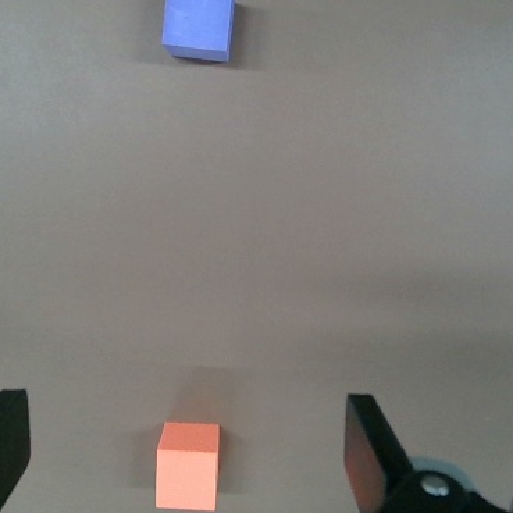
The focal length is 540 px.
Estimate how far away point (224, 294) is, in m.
0.57
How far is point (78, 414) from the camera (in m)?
0.59
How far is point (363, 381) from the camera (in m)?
0.58
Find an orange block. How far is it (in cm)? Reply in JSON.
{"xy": [188, 467], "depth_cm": 53.6}
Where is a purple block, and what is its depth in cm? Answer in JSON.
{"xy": [199, 18], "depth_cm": 48.7}
